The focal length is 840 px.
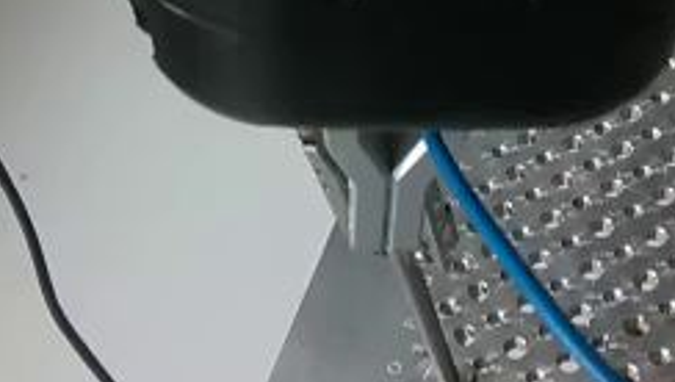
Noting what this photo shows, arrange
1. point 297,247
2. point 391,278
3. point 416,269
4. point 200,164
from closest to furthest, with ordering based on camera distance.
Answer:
1. point 416,269
2. point 391,278
3. point 297,247
4. point 200,164

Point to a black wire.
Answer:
(15, 206)

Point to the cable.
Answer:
(560, 319)

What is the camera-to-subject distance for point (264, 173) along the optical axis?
1.261 metres

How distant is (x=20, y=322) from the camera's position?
4.106 feet

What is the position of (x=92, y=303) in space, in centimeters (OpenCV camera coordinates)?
(-35.7, 16.3, 122.1)

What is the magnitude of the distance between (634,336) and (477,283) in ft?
0.206

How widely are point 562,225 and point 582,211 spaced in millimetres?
10

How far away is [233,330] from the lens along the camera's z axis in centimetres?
112.4

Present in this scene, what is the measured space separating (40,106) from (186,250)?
474 millimetres

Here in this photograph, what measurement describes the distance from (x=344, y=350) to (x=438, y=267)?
0.052 metres

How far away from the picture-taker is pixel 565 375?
12.36 inches

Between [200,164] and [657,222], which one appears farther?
[200,164]

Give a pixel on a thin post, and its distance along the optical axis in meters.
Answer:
(430,339), 0.284 meters

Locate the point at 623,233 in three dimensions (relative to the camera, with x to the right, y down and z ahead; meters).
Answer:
(0.115, 0.017, 0.340)

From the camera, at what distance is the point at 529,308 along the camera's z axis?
0.338 m

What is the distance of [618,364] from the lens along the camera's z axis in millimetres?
311

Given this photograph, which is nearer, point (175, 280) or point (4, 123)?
point (175, 280)

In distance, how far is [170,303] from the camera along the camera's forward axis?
117.9 cm

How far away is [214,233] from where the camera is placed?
122.4 centimetres
